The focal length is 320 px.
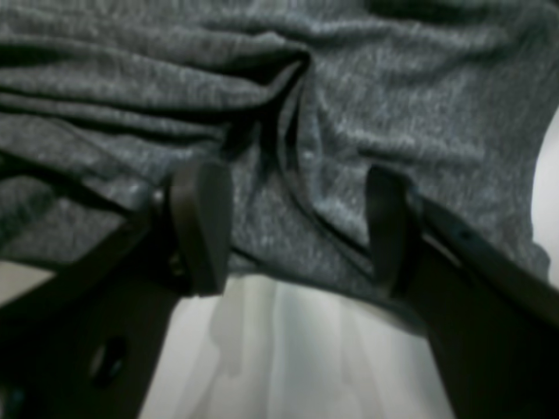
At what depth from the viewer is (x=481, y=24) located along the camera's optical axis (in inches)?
7.11

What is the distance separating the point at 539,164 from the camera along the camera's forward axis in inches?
7.52

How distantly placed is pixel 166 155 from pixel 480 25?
192mm

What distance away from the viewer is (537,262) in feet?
0.580

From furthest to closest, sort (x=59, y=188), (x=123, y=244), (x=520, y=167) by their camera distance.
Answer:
(x=520, y=167) > (x=59, y=188) > (x=123, y=244)

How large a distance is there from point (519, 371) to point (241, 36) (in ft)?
0.456

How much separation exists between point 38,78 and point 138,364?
0.393ft

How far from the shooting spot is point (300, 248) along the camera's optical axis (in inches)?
5.89

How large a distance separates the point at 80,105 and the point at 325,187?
10.6cm

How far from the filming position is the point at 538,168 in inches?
7.50

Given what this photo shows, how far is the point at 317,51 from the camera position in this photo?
16.7cm

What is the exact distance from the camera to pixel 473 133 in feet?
0.594

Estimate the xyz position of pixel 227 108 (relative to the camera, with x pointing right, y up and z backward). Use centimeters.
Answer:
(-2.1, 4.2, -13.5)

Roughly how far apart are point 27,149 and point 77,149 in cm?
1.8

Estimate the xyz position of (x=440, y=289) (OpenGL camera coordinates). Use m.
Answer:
(0.038, -0.019, -0.073)

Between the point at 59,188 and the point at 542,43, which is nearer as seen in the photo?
the point at 59,188

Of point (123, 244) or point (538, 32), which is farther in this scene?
point (538, 32)

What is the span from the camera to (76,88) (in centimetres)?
12.8

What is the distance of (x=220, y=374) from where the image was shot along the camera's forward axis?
15.0 centimetres

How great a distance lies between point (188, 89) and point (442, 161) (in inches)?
5.34

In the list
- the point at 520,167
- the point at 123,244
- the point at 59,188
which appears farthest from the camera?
the point at 520,167

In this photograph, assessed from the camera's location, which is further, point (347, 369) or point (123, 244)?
point (347, 369)

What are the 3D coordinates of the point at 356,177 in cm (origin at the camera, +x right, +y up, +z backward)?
(3.8, 1.6, -15.6)
